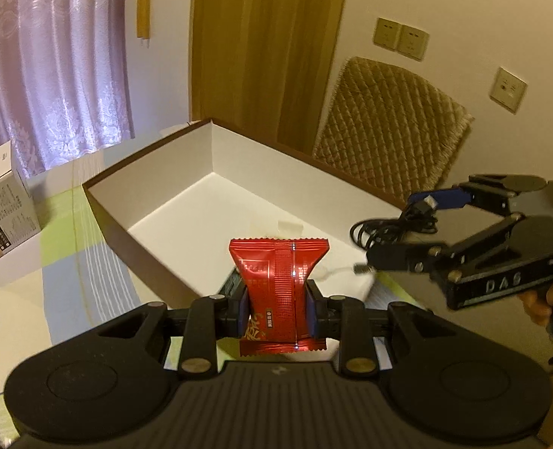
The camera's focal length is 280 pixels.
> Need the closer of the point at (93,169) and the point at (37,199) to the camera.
the point at (37,199)
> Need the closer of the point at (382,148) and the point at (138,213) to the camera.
the point at (138,213)
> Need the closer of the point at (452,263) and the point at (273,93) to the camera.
the point at (452,263)
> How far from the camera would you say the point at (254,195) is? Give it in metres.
0.487 metres
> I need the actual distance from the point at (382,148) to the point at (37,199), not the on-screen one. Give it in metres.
0.872 metres
